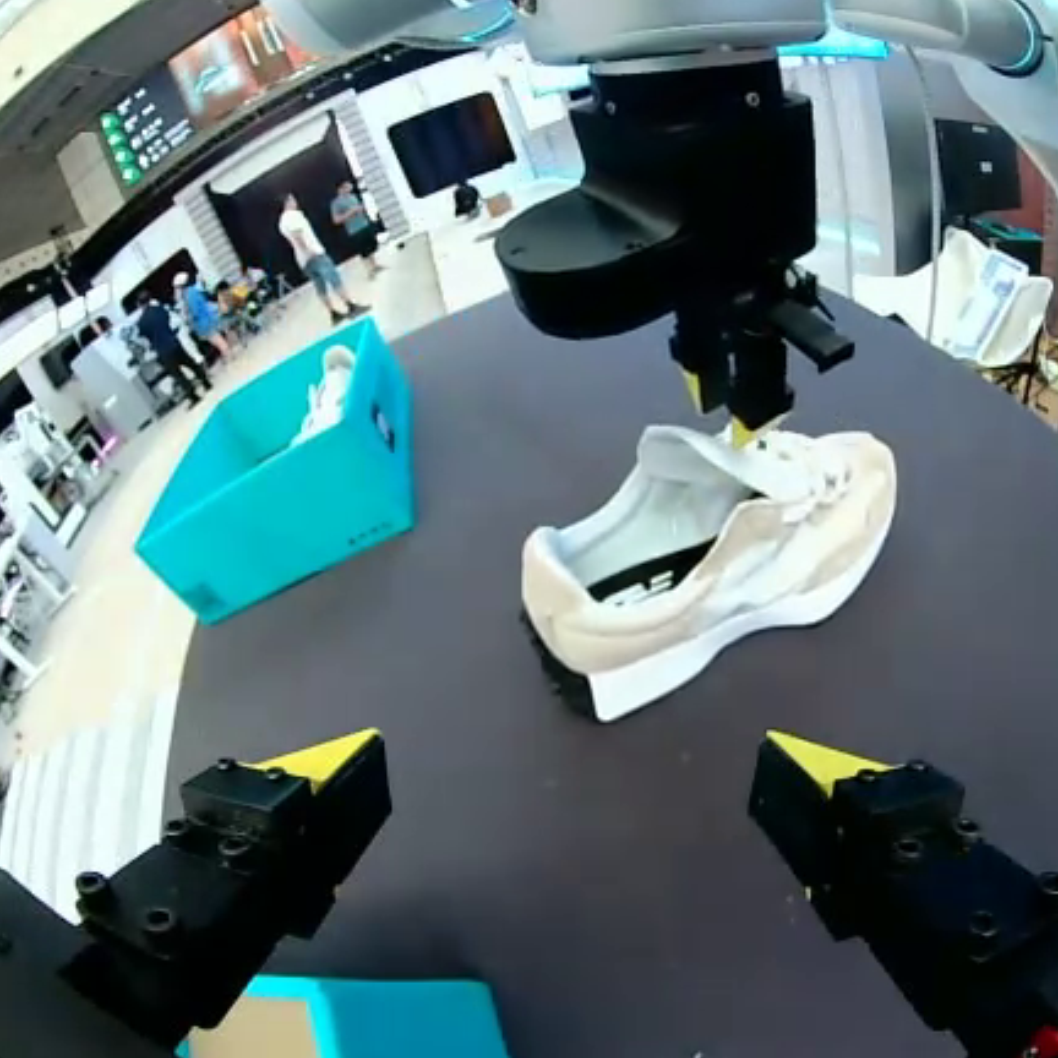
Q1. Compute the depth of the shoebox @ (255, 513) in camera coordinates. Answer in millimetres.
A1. Roughly 432 mm.

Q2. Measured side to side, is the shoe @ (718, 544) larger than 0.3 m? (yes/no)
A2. No.

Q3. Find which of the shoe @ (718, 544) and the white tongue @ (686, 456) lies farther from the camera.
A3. The white tongue.

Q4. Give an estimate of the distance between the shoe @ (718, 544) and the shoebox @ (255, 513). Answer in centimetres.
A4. Roughly 41.9 cm.

